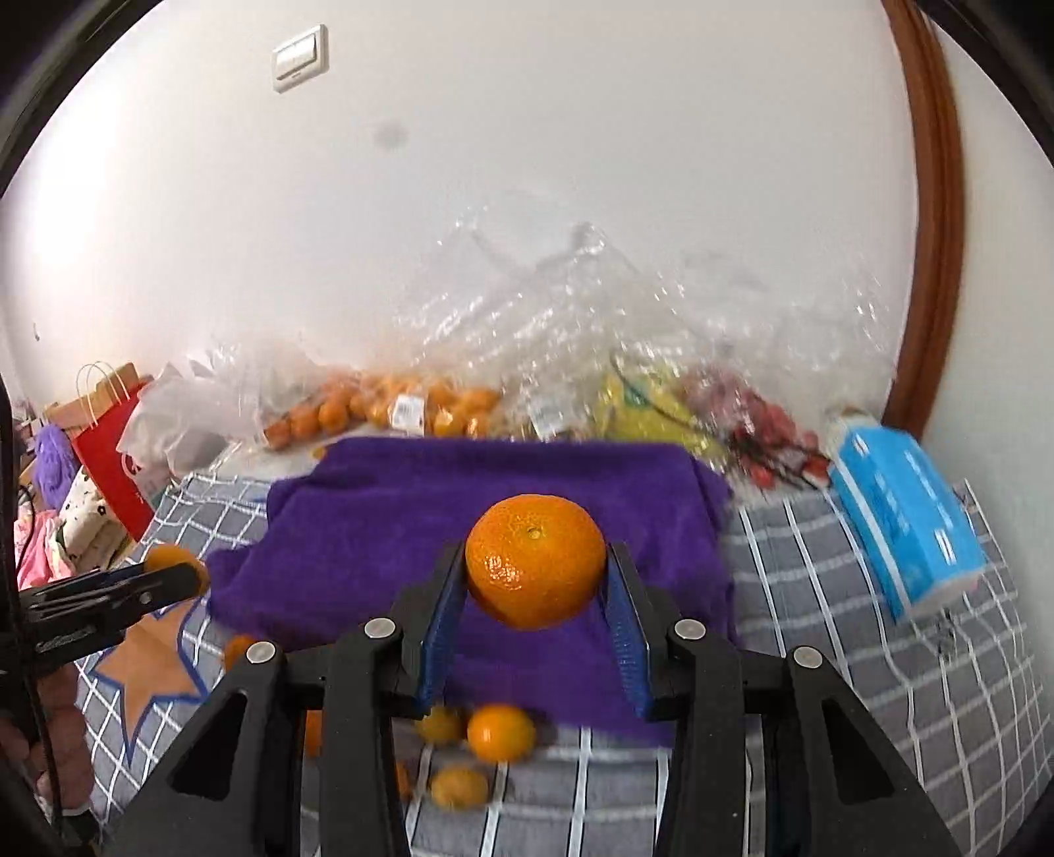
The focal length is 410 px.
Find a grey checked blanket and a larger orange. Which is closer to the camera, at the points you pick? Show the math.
Grey checked blanket: at (587, 780), depth: about 15.6 cm
Larger orange: at (535, 552), depth: about 10.2 cm
Depths: 10.2 < 15.6
Closer to the camera: larger orange
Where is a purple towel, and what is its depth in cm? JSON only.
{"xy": [360, 528], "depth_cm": 31.7}
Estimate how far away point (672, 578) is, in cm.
23.3
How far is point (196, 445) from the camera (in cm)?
49.1
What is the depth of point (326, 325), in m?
0.484
